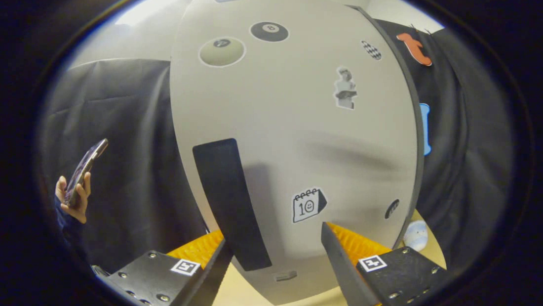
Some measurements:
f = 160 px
The image puts point (362, 256) at a depth of 68 mm.
The camera depth at the pale cabinet door at (296, 128) is 121 mm.
Checking point (352, 260) against point (317, 137), the farther from the camera turns out to be point (317, 137).
The image puts point (304, 143) at a depth of 124 mm.
